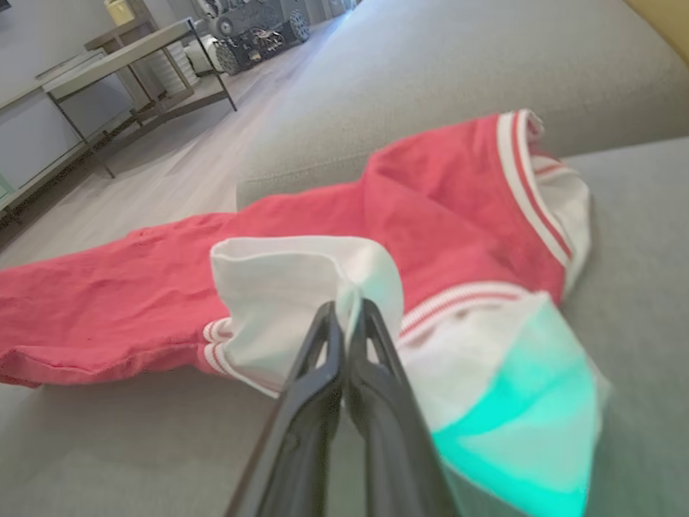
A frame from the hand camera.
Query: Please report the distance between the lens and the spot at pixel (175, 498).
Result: Maybe 17.6cm.
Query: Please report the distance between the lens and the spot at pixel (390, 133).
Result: Maybe 49.4cm.
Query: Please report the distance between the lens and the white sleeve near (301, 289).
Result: Maybe 11.6cm.
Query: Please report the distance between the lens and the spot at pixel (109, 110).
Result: Maybe 248.9cm.
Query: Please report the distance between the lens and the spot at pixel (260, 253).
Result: Maybe 11.4cm.
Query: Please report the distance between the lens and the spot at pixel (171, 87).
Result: Maybe 305.1cm.
